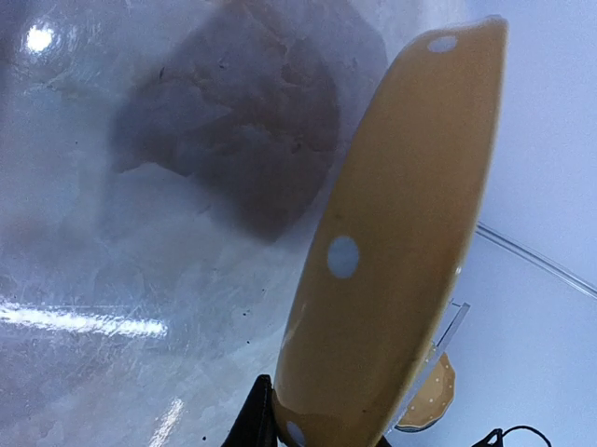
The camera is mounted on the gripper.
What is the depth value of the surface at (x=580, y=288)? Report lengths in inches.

28.4

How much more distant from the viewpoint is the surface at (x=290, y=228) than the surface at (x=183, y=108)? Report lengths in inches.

3.1

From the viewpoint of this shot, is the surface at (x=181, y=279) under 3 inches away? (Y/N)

N

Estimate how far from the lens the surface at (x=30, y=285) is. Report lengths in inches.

3.0

